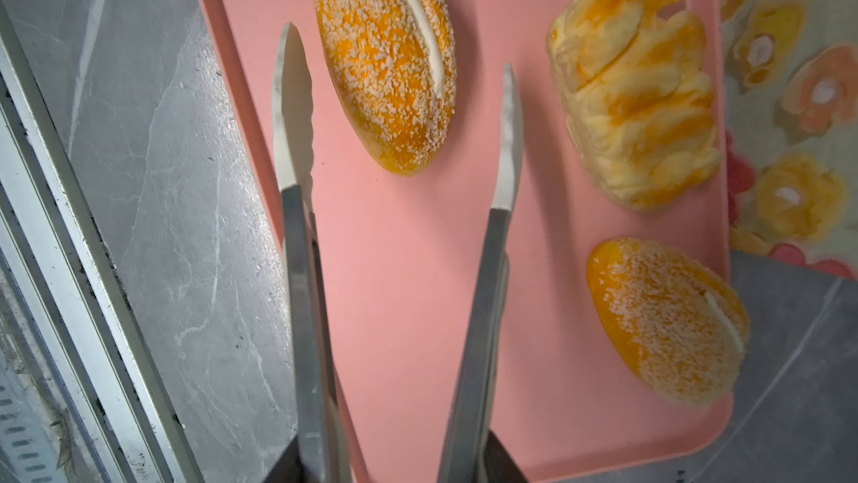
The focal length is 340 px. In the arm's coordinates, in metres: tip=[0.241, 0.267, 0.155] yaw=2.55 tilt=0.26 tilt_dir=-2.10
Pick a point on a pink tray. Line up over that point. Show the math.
Pink tray: pixel (409, 274)
Spot straight below the gripper: (391, 285)
Error right in the image ~ 0.012 m
Error up in the image ~ 0.007 m
Image right, in the arm's axes = (cos(yaw), sin(yaw)) = (cos(2.55), sin(2.55)) = (-0.830, 0.558)
Image up, in the arm's axes = (-sin(yaw), cos(yaw)) = (-0.558, -0.830)
Move = error right * image right + error up * image up = 0.012 * (-0.830, 0.558) + 0.007 * (-0.558, -0.830) = (-0.014, 0.001) m
Target = tip + move = (0.241, 0.267) + (-0.014, 0.001) = (0.227, 0.268) m
Length of the move = sqrt((-0.014)**2 + 0.001**2) = 0.014 m
Lined up already (within 0.02 m)? 0.014 < 0.02, so yes
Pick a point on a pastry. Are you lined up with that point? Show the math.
Pastry: pixel (637, 98)
Spot straight below the gripper: (391, 285)
Error right in the image ~ 0.116 m
Error up in the image ~ 0.102 m
Image right, in the arm's axes = (cos(yaw), sin(yaw)) = (cos(2.55), sin(2.55)) = (-0.830, 0.558)
Image up, in the arm's axes = (-sin(yaw), cos(yaw)) = (-0.558, -0.830)
Move = error right * image right + error up * image up = 0.116 * (-0.830, 0.558) + 0.102 * (-0.558, -0.830) = (-0.153, -0.020) m
Target = tip + move = (0.241, 0.267) + (-0.153, -0.020) = (0.088, 0.247) m
Length of the move = sqrt((-0.153)**2 + (-0.020)**2) = 0.154 m
Lined up (within 0.02 m)? 0.154 >= 0.02, so no
